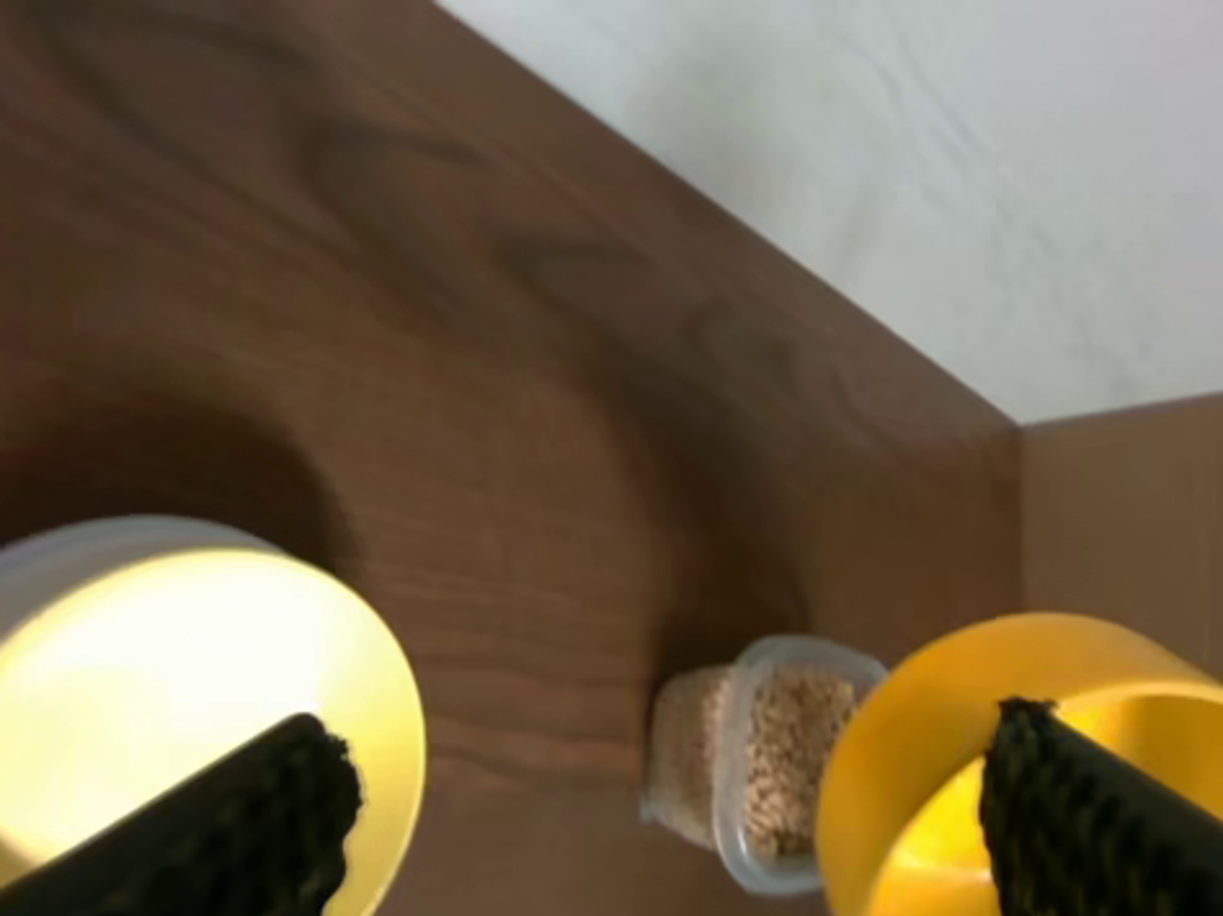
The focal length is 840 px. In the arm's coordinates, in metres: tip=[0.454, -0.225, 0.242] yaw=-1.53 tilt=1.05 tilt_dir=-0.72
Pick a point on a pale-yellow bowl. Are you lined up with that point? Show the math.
Pale-yellow bowl: at (210, 643)
Spot straight below the gripper: (92, 695)
Error right in the picture: about 0.029 m
Error up in the picture: about 0.014 m
Picture right, in the arm's axes = (cos(yaw), sin(yaw)) = (cos(-1.53), sin(-1.53)) = (0.041, -0.999)
Picture up, in the arm's axes = (-sin(yaw), cos(yaw)) = (0.999, 0.041)
Move = error right * picture right + error up * picture up = 0.029 * (0.041, -0.999) + 0.014 * (0.999, 0.041) = (0.015, -0.028) m
Goal = tip + move = (0.454, -0.225) + (0.015, -0.028) = (0.469, -0.253) m
Distance to move = sqrt(0.015^2 + (-0.028)^2) = 0.032 m
Lined up (within 0.02 m)? 0.032 >= 0.02, so no
